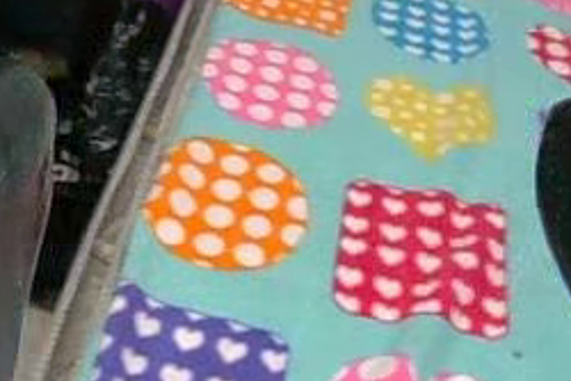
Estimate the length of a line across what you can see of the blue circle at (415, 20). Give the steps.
Physical span ~ 12.0 cm
Edge pixels: (375, 4), (484, 49)
Span in pixels = sqrt((484 - 375)**2 + (49 - 4)**2) = 118 px
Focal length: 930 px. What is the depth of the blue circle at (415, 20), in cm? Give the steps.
Depth = focal length * physical span / span in pixels = 930 * 12.0 / 118 = 94.6 cm
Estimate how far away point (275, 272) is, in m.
0.628
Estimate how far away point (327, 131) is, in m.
0.771
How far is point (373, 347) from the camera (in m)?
0.590
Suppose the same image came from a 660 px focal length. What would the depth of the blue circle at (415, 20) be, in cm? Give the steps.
Depth = focal length * physical span / span in pixels = 660 * 12.0 / 118 = 67.1 cm
